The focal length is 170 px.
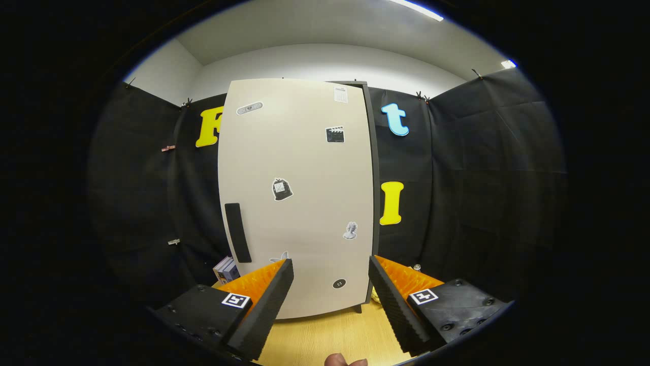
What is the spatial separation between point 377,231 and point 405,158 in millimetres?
736

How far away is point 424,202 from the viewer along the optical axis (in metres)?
0.97

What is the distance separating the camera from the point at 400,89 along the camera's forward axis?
3.055 feet

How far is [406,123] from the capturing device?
92.6cm

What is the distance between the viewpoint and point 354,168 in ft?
1.17

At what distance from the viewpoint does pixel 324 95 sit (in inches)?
12.62

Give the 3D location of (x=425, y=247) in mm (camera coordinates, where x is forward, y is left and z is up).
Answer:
(985, -694, -474)

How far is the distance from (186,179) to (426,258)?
1.71 m

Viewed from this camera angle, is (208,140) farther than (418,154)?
No

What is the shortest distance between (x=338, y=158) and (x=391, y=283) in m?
0.29

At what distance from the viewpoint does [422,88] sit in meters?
0.93

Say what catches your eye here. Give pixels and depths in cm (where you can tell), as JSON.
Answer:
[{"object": "black vertical handle", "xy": [237, 233]}, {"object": "wooden floor", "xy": [330, 338]}, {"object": "shoe cabinet", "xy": [370, 195], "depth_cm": 37.6}]

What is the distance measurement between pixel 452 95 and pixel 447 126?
0.27 metres

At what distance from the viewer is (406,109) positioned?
92.4 centimetres

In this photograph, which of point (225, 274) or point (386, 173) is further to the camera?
point (386, 173)

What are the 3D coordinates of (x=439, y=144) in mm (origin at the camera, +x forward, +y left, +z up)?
(901, -740, 350)

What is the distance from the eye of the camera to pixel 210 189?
2.498 ft

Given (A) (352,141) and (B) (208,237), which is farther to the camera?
(B) (208,237)
